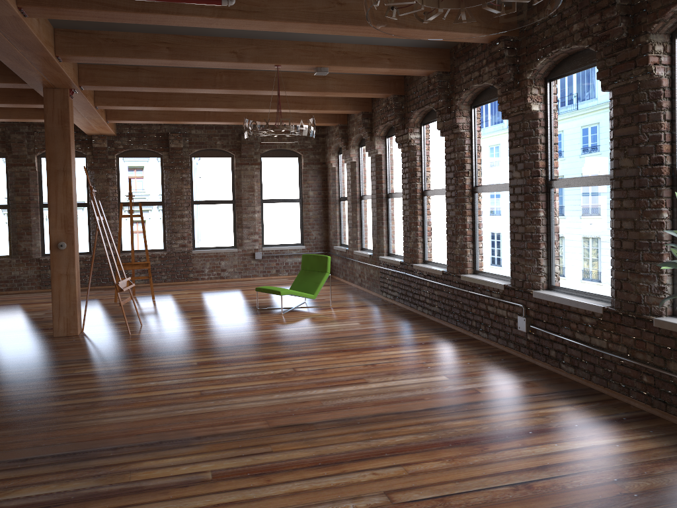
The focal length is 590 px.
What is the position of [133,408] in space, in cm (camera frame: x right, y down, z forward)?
(-160, 142, 458)

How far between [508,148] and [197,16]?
136 inches

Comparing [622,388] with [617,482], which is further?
[622,388]

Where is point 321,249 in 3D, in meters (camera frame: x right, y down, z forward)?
(-0.38, 0.51, 13.16)

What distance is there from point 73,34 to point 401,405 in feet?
15.7

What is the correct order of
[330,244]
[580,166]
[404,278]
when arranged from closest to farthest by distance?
[580,166], [404,278], [330,244]

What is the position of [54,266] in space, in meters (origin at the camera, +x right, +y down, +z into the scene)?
(-3.52, 0.49, 7.26)

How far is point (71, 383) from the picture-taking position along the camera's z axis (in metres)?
5.30

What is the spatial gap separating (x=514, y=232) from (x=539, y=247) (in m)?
0.34

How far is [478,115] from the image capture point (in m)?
6.88

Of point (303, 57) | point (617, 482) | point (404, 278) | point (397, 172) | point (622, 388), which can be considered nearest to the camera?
point (617, 482)

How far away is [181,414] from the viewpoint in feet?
14.5

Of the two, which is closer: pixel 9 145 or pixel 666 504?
pixel 666 504

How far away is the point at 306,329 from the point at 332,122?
504 centimetres

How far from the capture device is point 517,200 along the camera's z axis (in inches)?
228

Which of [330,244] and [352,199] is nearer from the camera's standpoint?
[352,199]

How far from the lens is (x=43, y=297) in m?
10.8

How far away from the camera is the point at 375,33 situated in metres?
5.40

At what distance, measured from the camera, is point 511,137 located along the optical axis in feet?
19.2

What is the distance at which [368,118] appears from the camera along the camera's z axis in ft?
32.3

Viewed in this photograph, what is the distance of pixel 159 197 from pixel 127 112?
102 inches

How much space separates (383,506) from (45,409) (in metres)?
2.99

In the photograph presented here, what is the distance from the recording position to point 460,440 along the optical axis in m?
3.81
